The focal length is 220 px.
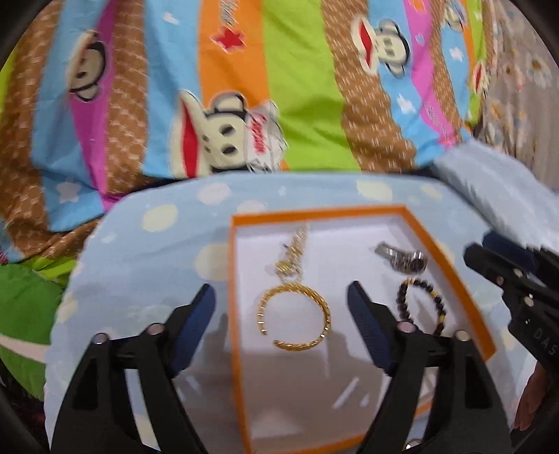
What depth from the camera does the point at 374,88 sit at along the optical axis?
38.8 centimetres

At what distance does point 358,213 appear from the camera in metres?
0.233

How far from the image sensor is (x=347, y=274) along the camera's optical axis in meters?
0.196

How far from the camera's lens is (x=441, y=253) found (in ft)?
0.581

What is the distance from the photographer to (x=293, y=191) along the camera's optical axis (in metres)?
0.296

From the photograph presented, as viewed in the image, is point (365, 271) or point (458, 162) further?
point (458, 162)

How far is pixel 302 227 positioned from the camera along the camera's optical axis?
0.225m

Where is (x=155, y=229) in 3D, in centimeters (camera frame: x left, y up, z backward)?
(15.0, -0.4, -23.2)

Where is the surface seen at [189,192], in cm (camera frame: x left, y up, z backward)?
(13.0, 5.0, -29.0)

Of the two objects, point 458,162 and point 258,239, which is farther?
point 458,162

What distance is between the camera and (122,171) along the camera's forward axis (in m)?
0.321

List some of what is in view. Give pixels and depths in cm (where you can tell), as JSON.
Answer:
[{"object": "orange tray", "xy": [234, 314], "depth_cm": 13.7}, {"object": "gold bangle", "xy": [294, 317]}]

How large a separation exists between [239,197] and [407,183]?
0.972ft

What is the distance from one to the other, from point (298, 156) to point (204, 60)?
261mm

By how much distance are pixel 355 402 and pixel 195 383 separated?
11.6 centimetres

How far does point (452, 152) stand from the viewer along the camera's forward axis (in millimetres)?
401

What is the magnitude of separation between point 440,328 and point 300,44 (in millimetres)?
527

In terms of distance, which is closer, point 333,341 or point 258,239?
point 333,341
